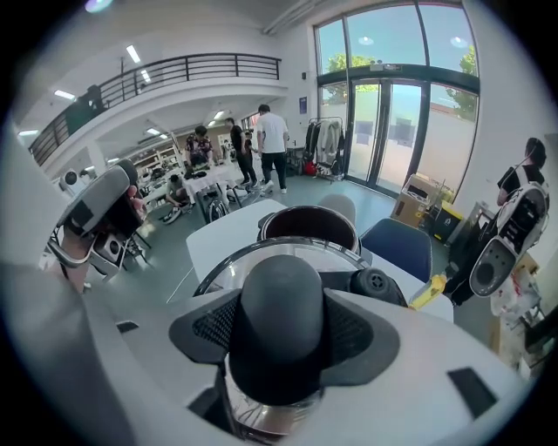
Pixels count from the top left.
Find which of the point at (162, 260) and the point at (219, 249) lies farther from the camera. the point at (162, 260)
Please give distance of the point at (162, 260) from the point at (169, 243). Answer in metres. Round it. 0.4 m
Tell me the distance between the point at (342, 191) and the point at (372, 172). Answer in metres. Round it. 1.1 m
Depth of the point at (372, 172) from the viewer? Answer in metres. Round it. 3.1 m
